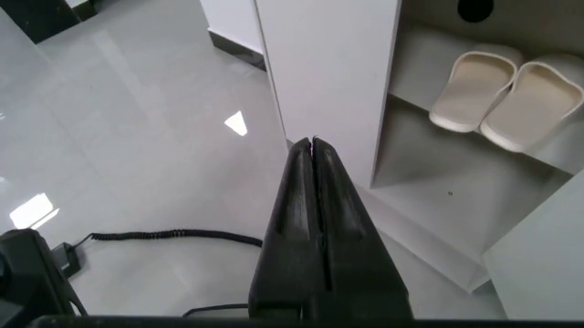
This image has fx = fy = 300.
**Question:** please estimate depth for the spot at <350, 155>
**Answer:** 681 mm

**Question:** What is the true 3D distance from the spot at <350, 155> to the spot at <575, 287>?
**Answer:** 422 mm

**Question:** For this image, is the spot at <575, 287> less than 190 mm away from the camera? Yes or no?
**Answer:** no

